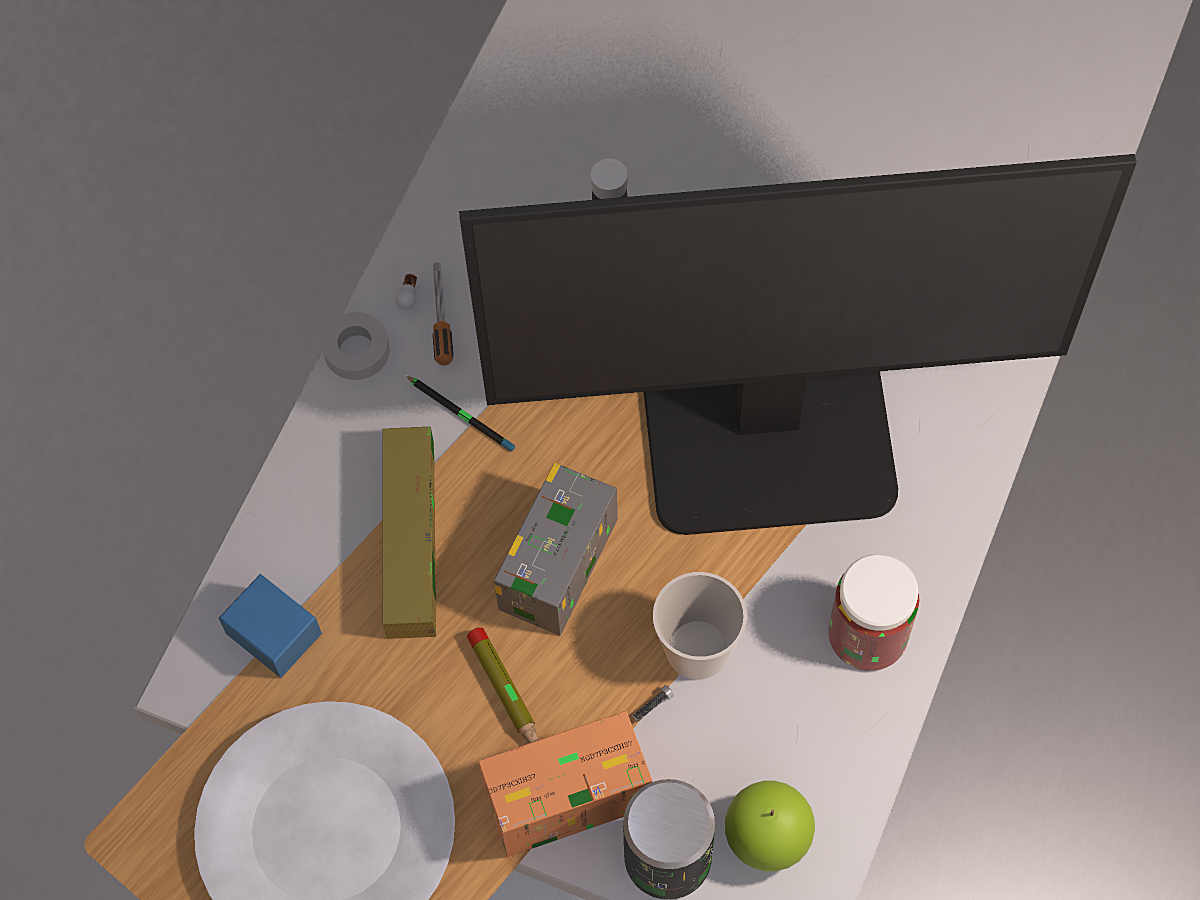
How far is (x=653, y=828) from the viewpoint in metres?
1.81

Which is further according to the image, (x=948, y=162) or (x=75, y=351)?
(x=75, y=351)

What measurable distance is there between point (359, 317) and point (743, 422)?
37.6 cm

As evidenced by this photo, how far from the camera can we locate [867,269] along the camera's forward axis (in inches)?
70.12

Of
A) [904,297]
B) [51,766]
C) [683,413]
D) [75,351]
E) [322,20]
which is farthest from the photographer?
[322,20]

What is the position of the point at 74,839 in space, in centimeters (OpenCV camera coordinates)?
(-60.9, 45.2, 261.5)

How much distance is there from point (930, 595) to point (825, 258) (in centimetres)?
39.1

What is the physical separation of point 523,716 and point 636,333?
0.35 meters

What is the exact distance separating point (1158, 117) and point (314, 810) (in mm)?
1642

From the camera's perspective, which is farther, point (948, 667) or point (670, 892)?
point (948, 667)

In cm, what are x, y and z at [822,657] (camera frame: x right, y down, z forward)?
(19.6, 18.3, 198.3)

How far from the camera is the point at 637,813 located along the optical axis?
1.81m

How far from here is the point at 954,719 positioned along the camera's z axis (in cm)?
265.6

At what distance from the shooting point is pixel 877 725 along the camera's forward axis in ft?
6.42

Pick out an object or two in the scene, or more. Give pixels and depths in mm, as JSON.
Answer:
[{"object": "jar", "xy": [873, 612], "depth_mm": 1881}, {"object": "box", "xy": [556, 549], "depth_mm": 1952}]

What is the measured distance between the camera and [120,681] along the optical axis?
8.844ft

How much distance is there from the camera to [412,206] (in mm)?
2186

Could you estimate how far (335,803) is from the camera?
193.0 cm
